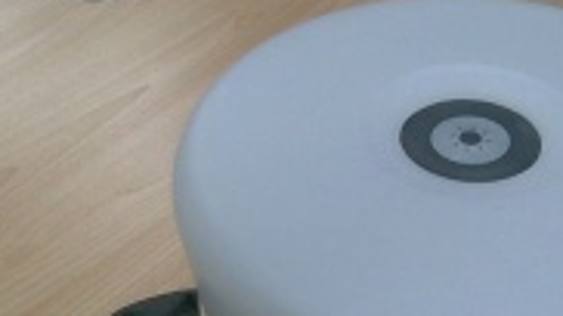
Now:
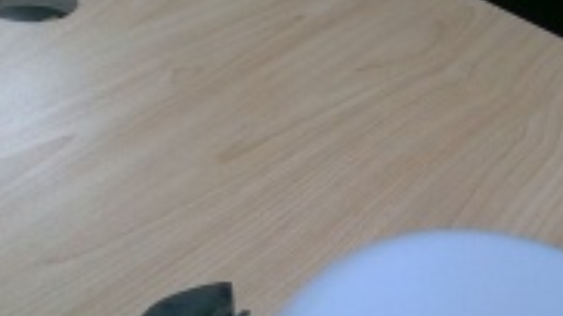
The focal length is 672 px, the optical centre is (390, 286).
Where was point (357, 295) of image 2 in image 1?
[295, 56]
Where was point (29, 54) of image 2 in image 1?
[109, 25]
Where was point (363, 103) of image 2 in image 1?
hidden
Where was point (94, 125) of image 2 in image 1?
[166, 74]
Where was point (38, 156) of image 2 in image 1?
[118, 106]
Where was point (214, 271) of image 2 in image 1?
hidden
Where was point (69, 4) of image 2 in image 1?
out of view
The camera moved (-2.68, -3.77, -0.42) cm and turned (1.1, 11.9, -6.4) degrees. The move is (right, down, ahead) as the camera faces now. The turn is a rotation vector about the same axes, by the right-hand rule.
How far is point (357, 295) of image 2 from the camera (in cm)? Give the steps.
Same point in image 1: (295, 56)
Lens distortion: small
Without the rotation = (295, 56) rotated by (-1.1, -11.9, 6.4) degrees = (175, 42)
Disparity in y = 42 - 295 = -253 px
Pixels from centre = 42 - 286 = -244 px
Depth = (focal length * move down - pixels from centre * move ahead) / disparity = (672 * (-3.77) - (-244) * (-0.42)) / (-253) = (-2533.44 - 102.48) / (-253) = -2635.92 / (-253) = 10.4 cm
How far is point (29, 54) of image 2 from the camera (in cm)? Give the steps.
Same point in image 1: (109, 25)
Lens distortion: small
Without the rotation = (109, 25) rotated by (-1.1, -11.9, 6.4) degrees = (-34, -30)
Disparity in y = -30 - 54 = -84 px
Pixels from centre = -30 - 286 = -316 px
Depth = (focal length * move down - pixels from centre * move ahead) / disparity = (672 * (-3.77) - (-316) * (-0.42)) / (-84) = (-2533.44 - 132.72) / (-84) = -2666.16 / (-84) = 31.7 cm
